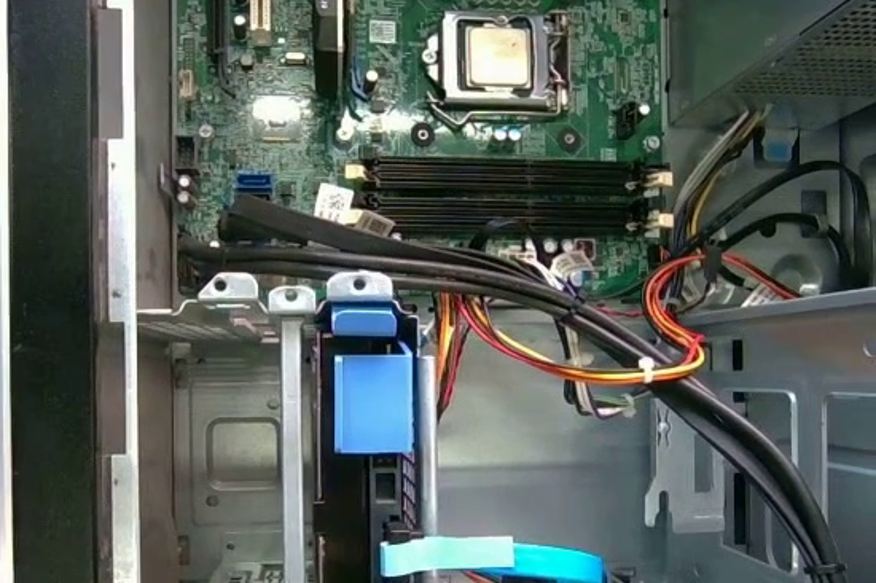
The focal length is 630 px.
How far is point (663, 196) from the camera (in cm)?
30.5
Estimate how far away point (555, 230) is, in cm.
30.8
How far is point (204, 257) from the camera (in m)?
0.27
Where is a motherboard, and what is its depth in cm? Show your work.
Location: (418, 112)
Opposite edges: (175, 140), (661, 140)
Size in the image = 661 - 175 = 486 px
Actual size ~ 24.2 cm
Depth = focal length * actual size / size in the image = 630 * 24.2 / 486 = 31.4 cm
